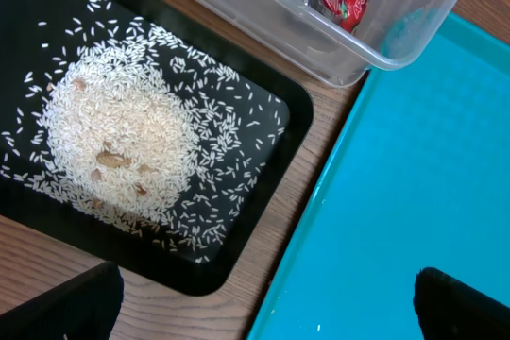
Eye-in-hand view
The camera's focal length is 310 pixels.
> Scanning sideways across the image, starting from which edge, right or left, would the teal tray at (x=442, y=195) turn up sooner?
right
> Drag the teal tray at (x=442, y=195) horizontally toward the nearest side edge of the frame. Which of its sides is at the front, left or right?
right
